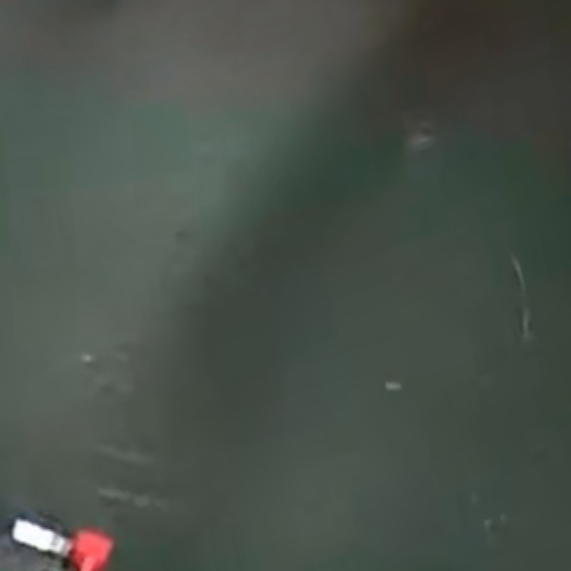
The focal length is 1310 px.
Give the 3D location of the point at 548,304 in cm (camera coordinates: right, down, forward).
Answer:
(14.0, 1.0, 69.6)

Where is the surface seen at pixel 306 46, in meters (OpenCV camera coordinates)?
(0.016, -0.183, 0.991)

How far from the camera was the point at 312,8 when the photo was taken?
989 millimetres

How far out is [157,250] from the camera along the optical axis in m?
1.024

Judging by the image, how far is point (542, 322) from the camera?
68.8cm

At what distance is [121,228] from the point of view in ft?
3.310

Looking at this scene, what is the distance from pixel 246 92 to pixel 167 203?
10.5 centimetres

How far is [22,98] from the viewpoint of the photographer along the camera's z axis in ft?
3.156

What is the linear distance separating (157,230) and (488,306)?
364 mm

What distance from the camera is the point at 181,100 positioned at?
3.220 feet

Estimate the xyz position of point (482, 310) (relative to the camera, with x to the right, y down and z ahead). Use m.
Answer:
(0.110, 0.014, 0.726)

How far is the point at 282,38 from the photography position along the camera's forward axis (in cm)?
98.8

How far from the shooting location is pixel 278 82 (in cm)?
99.9

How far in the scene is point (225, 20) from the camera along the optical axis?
101.9 cm
